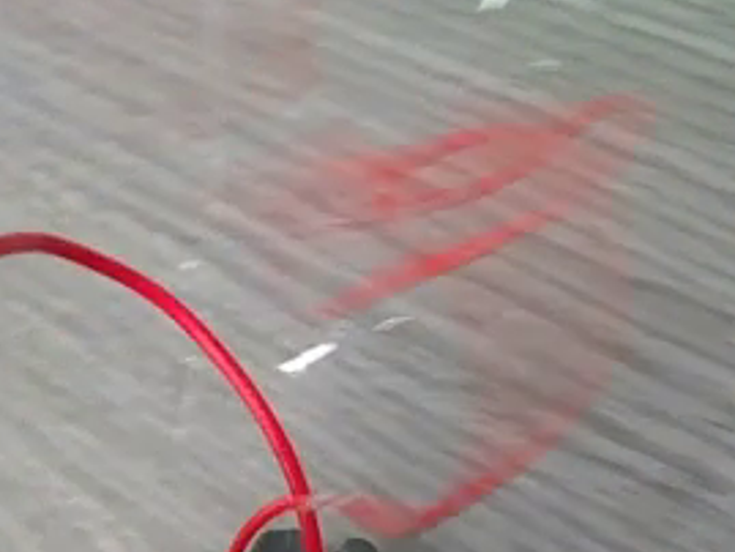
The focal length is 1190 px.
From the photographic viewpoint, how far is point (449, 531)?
148 millimetres

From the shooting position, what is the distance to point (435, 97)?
0.173 m

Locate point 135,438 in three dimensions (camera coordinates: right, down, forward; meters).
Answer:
(-0.034, 0.024, 0.170)

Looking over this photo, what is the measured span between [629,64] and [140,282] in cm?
7.6

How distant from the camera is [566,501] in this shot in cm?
14.4

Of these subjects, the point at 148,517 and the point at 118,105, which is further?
the point at 118,105

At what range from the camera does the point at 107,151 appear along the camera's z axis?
0.192 m

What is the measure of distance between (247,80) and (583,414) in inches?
3.00

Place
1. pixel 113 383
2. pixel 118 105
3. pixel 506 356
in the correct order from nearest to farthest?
1. pixel 506 356
2. pixel 113 383
3. pixel 118 105

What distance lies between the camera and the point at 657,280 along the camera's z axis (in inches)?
5.91

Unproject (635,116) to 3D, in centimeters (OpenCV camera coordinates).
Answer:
(3.5, -2.1, 16.0)

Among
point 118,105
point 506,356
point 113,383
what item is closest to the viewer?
point 506,356

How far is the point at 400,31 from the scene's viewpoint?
17.9cm

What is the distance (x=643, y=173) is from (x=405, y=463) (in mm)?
48

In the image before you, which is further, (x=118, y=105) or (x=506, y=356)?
(x=118, y=105)

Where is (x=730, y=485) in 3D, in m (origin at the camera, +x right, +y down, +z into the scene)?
(0.043, 0.025, 0.137)

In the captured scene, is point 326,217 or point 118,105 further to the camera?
point 118,105

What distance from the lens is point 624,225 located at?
15.5cm

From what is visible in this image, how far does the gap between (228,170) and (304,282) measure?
2.4 cm

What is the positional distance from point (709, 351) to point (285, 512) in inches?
2.28

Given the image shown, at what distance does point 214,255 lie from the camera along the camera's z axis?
0.177 meters

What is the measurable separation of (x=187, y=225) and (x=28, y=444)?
0.041 meters

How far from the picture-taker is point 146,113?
7.56 inches
